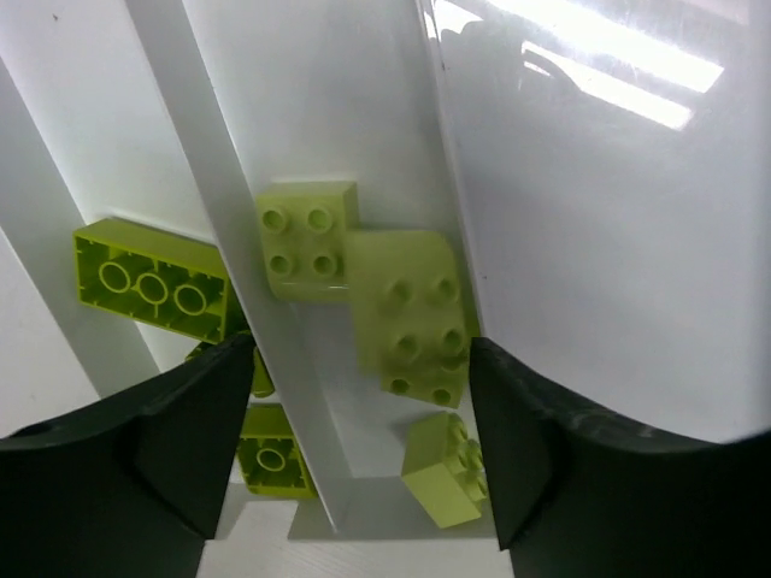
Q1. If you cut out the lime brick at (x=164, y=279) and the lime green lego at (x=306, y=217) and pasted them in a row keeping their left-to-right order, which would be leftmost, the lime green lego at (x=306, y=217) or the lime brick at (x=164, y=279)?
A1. the lime brick

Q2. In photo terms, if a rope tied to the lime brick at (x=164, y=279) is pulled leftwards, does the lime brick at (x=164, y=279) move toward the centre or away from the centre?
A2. away from the centre

